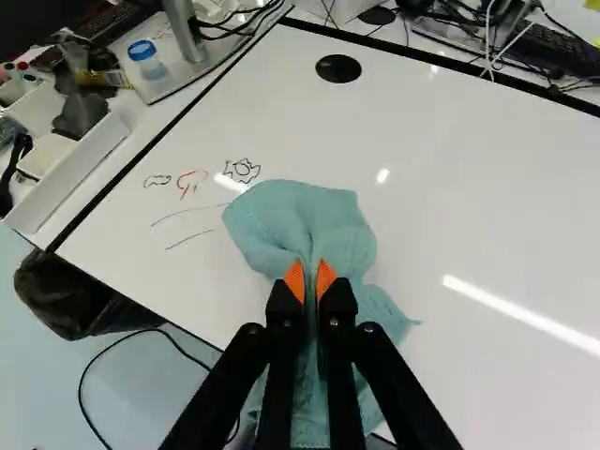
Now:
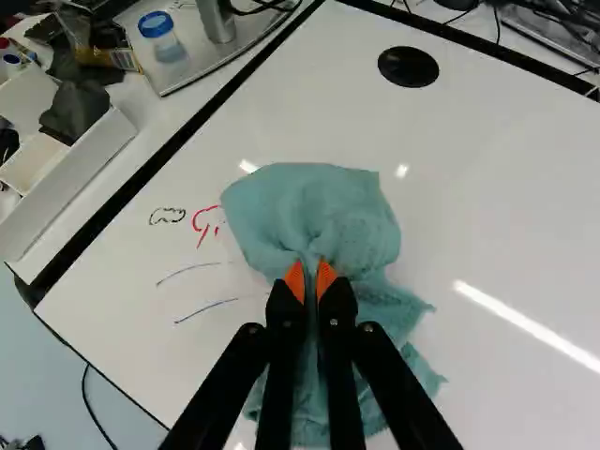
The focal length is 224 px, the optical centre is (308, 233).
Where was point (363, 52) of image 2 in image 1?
[303, 61]
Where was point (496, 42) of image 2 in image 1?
[406, 45]
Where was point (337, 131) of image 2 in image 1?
[284, 116]
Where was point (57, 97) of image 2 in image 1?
[66, 106]
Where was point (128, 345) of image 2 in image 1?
[131, 266]
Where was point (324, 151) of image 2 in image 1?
[275, 130]
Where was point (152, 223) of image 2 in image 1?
[146, 186]
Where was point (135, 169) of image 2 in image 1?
[129, 158]
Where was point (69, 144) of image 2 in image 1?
[77, 140]
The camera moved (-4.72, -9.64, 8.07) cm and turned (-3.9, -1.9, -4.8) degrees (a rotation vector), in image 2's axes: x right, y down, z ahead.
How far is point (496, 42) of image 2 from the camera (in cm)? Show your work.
Same point in image 1: (406, 45)
Lens distortion: too large to triangulate
Depth: about 34.0 cm
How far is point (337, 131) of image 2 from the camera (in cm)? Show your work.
Same point in image 1: (284, 116)
Lens distortion: small
With the camera's turn undone = (284, 116) rotated by (3.9, 1.9, 4.8) degrees = (302, 95)
Parallax in y = 95 - 131 = -36 px
Pixels from centre = 95 - 233 = -138 px
Depth = (focal length * move down - pixels from centre * move ahead) / parallax = (224 * (-9.64) - (-138) * 8.07) / (-36) = (-2159.36 - (-1113.66)) / (-36) = -1045.7 / (-36) = 29.0 cm
